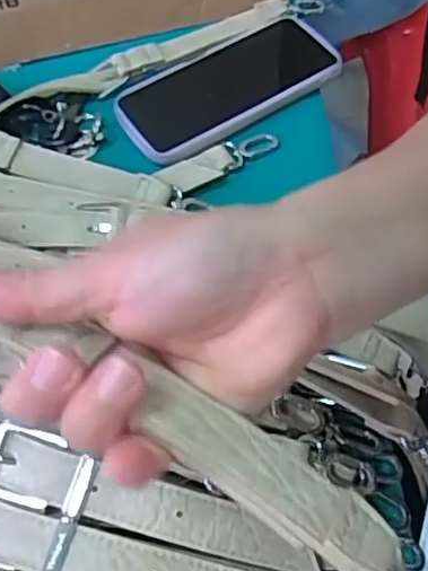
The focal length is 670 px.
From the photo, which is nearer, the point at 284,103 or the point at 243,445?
the point at 243,445

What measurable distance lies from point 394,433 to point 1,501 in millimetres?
190

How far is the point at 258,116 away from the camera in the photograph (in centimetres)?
50.0

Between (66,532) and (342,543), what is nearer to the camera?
(342,543)

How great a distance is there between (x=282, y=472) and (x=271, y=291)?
0.06 metres

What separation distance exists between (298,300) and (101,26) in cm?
44.1

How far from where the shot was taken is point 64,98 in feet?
1.80

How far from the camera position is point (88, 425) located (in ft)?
0.68

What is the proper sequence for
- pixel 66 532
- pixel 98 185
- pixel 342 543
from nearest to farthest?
1. pixel 342 543
2. pixel 66 532
3. pixel 98 185

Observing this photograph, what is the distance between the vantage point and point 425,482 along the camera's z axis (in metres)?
0.38

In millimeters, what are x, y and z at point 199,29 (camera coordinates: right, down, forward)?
(-11, -214, 561)

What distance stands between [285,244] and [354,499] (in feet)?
0.28

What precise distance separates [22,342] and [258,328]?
75 millimetres

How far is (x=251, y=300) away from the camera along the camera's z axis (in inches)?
8.52

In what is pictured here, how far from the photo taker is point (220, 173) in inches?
18.73

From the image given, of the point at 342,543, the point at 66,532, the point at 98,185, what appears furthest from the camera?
the point at 98,185

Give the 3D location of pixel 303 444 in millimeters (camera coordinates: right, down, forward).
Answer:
(45, 78, 332)

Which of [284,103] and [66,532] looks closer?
[66,532]

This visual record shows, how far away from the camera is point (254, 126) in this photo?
19.67 inches

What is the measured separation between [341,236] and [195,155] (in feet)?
0.92

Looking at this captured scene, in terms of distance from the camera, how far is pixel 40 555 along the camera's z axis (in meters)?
0.32

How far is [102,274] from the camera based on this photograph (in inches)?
8.55

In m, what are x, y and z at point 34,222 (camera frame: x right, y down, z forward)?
(-0.108, -0.039, 0.433)
